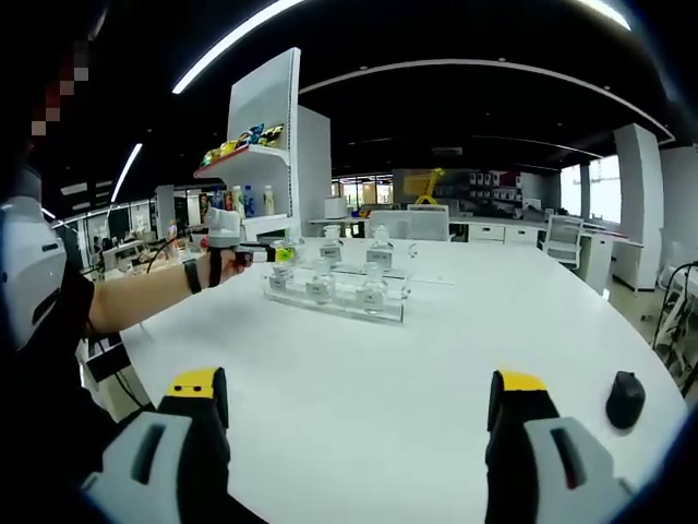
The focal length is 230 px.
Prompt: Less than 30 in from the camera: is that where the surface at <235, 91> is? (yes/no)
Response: no

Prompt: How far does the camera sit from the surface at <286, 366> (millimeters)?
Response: around 283 mm

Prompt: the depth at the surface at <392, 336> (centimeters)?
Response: around 35.2 cm

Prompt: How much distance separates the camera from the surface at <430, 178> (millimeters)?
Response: around 2524 mm

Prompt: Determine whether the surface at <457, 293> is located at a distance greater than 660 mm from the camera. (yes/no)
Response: no

